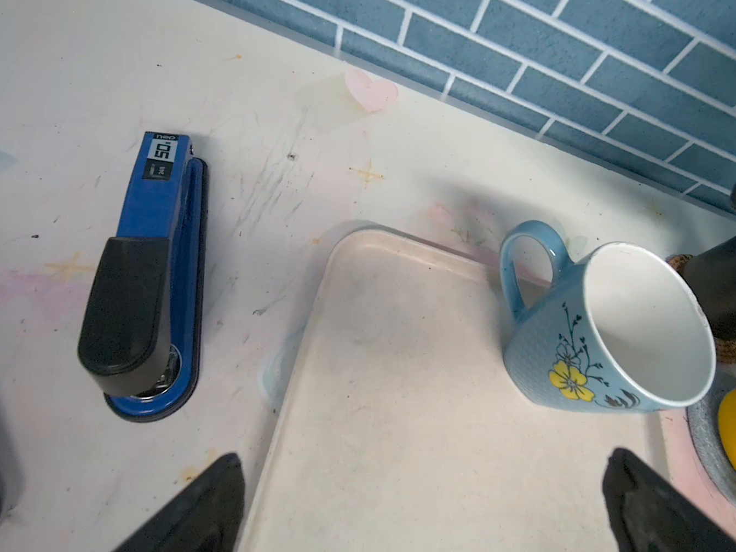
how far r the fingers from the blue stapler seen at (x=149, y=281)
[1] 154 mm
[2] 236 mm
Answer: [1] 154 mm
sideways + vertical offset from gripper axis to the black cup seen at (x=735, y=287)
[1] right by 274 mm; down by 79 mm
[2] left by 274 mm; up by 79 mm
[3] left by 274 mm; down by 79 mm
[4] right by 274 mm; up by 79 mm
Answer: [1] right by 274 mm; down by 79 mm
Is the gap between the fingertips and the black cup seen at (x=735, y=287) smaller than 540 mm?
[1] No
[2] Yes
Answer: [2] Yes
